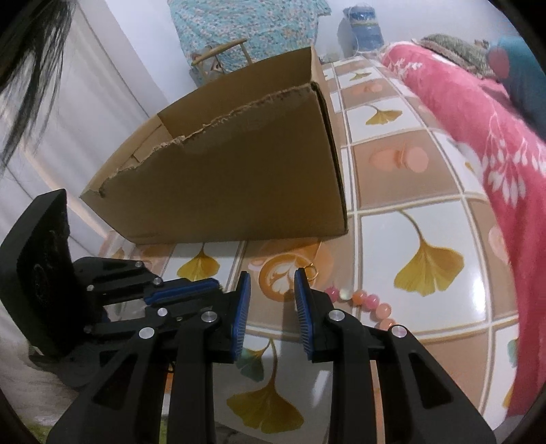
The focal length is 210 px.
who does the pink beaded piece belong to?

i can't tell who owns it just from the photo.

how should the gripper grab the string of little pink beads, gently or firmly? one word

gently

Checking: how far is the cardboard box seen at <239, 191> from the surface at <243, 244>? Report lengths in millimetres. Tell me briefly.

They're about 67 mm apart.

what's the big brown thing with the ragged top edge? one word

box

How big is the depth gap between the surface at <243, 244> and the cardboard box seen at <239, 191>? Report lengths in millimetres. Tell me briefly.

Approximately 54 mm.

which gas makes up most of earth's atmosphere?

nitrogen

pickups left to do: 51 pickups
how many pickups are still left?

51 pickups

